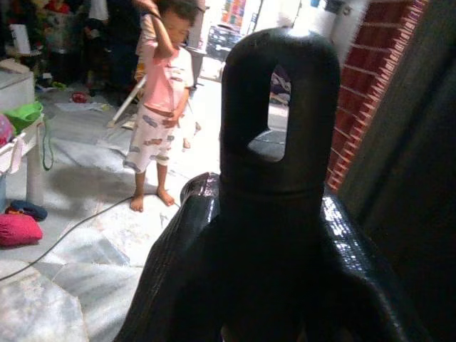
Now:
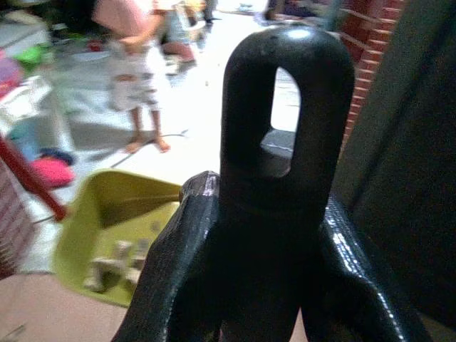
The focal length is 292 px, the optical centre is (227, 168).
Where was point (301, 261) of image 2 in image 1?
on the gripper
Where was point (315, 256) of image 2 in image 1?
on the gripper
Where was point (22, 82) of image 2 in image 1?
[11, 139]
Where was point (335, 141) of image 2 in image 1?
on the gripper
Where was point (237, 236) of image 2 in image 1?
on the gripper
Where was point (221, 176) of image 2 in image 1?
on the gripper
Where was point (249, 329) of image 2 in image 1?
on the gripper
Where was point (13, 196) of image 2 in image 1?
out of view
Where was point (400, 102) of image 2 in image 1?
[366, 200]
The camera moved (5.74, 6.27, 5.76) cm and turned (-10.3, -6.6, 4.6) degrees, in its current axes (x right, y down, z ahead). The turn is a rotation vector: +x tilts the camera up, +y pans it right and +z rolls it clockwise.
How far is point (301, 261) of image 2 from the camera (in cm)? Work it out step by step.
Match in image 1: it moves with the camera, so can't triangulate
Depth by eye ≈ 6.3 cm
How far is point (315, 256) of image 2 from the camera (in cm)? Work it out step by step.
Match in image 1: it moves with the camera, so can't triangulate
Depth by eye ≈ 6.3 cm
